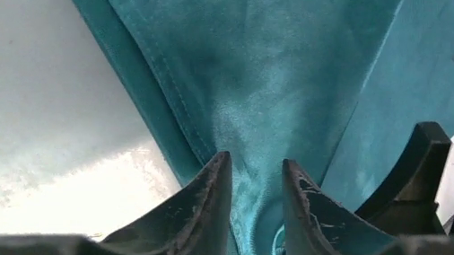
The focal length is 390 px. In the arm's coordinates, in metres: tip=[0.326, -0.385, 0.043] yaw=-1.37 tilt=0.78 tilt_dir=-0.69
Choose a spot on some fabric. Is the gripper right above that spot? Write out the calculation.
Fabric: pixel (281, 16)
Going straight down, the gripper lands at: (220, 144)
Offset right in the image ~ 0.034 m
Offset up in the image ~ 0.050 m
Image right, in the arm's axes = (cos(yaw), sin(yaw)) = (cos(-1.37), sin(-1.37)) = (0.199, -0.980)
Image up, in the arm's axes = (-sin(yaw), cos(yaw)) = (0.980, 0.199)
Move = offset right * image right + offset up * image up = 0.034 * (0.199, -0.980) + 0.050 * (0.980, 0.199) = (0.056, -0.023) m
Target = tip + move = (0.326, -0.385) + (0.056, -0.023) = (0.382, -0.408) m
Length of the move = sqrt(0.056**2 + (-0.023)**2) = 0.061 m
Lined up (within 0.02 m)? 0.061 >= 0.02, so no
